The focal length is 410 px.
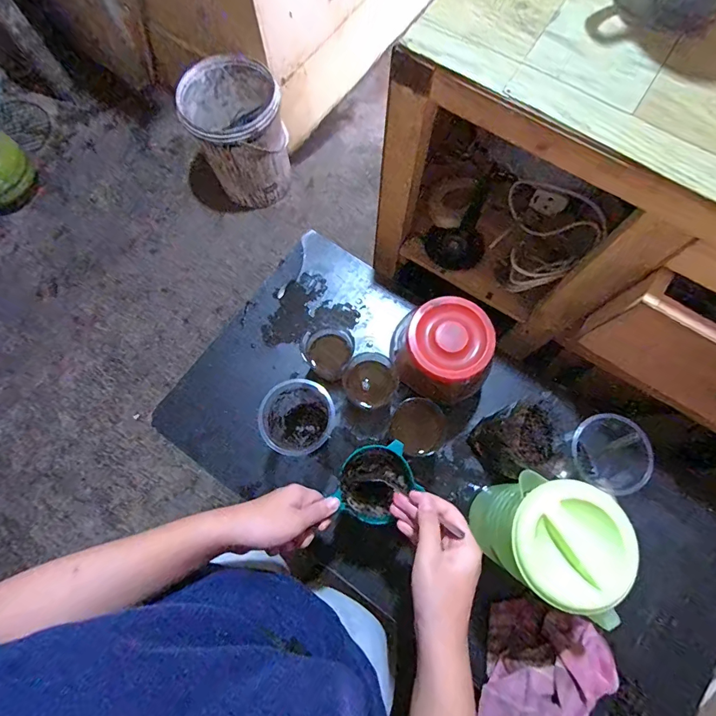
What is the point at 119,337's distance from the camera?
143.9 centimetres

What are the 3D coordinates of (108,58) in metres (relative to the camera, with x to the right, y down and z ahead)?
(-0.953, -1.145, 1.579)

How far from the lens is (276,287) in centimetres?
66.1

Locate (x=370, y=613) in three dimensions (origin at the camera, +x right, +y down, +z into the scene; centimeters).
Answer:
(1.8, 36.0, 58.2)

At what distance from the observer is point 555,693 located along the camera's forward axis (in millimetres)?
450

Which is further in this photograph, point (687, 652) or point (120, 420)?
point (120, 420)

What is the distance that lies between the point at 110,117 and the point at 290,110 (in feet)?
2.49

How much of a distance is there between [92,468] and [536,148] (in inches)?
59.35

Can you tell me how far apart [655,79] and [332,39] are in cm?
139.7

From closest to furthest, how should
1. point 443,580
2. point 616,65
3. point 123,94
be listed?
1. point 443,580
2. point 616,65
3. point 123,94

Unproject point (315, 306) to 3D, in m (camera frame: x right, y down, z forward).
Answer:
(-0.068, -0.082, 0.658)

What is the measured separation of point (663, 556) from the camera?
0.56 m

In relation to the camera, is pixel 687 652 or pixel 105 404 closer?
pixel 687 652

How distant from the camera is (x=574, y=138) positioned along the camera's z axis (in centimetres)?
37.9

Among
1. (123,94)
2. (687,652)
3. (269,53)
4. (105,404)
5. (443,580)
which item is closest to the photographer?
(443,580)

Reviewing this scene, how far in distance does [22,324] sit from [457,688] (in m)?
1.72

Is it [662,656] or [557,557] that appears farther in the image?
[662,656]

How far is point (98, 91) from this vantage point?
1634mm

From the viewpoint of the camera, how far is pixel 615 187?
0.39 meters

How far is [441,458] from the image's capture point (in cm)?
58.5

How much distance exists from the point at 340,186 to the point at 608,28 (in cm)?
123.0

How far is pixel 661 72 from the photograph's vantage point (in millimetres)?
386

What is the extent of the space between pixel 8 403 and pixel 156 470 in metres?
0.55
